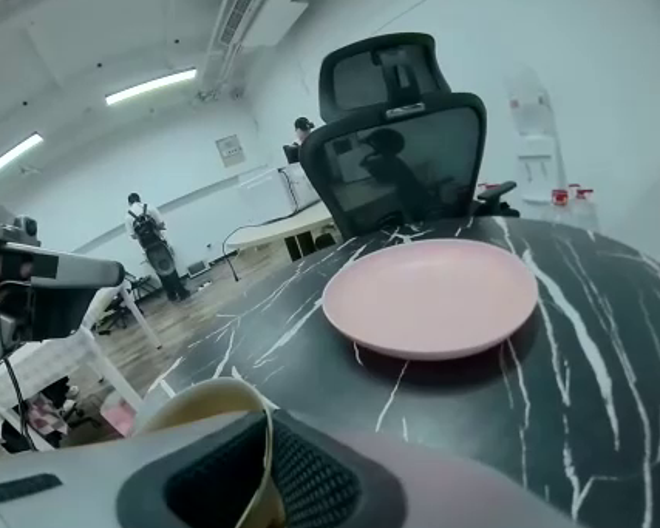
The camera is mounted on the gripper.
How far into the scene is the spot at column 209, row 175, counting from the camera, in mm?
Looks like 3930 mm.

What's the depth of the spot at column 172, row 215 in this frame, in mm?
Its depth is about 3630 mm.

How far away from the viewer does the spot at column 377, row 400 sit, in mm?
Looks like 182 mm.

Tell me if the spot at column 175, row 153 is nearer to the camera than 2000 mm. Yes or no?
no

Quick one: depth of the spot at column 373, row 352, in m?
0.238 m.

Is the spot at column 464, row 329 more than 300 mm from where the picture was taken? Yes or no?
no

